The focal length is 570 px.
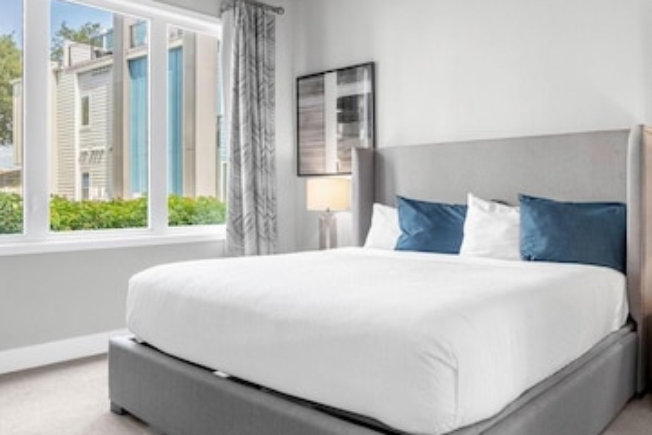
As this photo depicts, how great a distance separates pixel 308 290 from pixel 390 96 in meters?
2.71

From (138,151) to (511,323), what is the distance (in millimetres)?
3362

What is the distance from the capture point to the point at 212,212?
484 centimetres

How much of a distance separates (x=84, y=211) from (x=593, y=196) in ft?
11.0

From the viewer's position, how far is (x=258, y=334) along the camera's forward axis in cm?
201

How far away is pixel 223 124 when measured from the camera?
15.6 ft

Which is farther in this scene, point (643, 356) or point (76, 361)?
point (76, 361)

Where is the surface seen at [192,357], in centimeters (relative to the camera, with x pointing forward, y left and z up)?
(232, 52, -56)

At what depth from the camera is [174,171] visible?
4589 millimetres

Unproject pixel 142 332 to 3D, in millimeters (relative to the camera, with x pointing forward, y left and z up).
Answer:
(2634, 819, -515)

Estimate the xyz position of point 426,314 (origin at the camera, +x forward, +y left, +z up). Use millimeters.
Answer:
(1663, -297, -283)

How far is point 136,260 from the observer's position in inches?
167

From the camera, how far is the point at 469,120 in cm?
393

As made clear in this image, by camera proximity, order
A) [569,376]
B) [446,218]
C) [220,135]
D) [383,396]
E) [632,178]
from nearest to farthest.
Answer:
[383,396], [569,376], [632,178], [446,218], [220,135]

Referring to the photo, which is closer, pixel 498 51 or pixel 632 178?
pixel 632 178

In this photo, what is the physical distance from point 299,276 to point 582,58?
2.25m

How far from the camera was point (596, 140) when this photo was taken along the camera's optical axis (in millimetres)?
3193

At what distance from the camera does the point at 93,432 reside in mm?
2662

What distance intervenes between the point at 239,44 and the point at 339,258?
2.32 m

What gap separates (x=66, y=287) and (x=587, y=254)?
10.6 feet

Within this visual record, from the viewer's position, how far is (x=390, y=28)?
442 cm

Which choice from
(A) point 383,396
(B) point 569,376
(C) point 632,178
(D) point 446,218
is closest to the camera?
(A) point 383,396

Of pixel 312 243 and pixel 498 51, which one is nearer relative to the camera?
pixel 498 51
